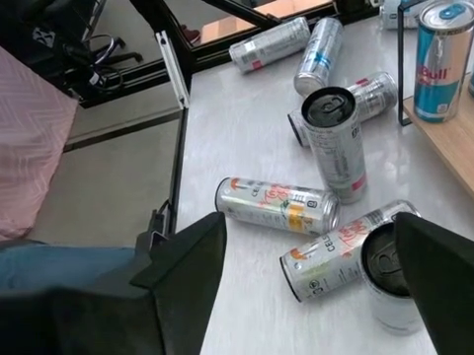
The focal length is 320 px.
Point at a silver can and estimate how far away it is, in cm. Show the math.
Position in the image: (325, 43)
Opposite edges: (305, 52), (333, 63)
Size in pixels = √((333 - 305)² + (63 - 52)²) = 30 px
True size ≈ 5.1 cm
Distance from the camera = focal length · true size / size in pixels = 320 · 5.1 / 30 = 54.4 cm
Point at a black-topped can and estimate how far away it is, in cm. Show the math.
Position in the image: (329, 106)
Opposite edges: (312, 150), (361, 140)
Size in pixels = √((361 - 312)² + (150 - 140)²) = 50 px
True size ≈ 5.3 cm
Distance from the camera = focal length · true size / size in pixels = 320 · 5.3 / 50 = 33.9 cm
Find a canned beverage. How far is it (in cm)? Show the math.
Position in the image: (287, 207)
Opposite edges: (273, 227), (280, 184)
Size in pixels = √((280 - 273)² + (227 - 184)²) = 44 px
True size ≈ 5.4 cm
Distance from the camera = focal length · true size / size in pixels = 320 · 5.4 / 44 = 39.3 cm
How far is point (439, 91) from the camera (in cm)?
35.6
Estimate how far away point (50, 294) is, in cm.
3.5
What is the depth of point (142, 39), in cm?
231.4
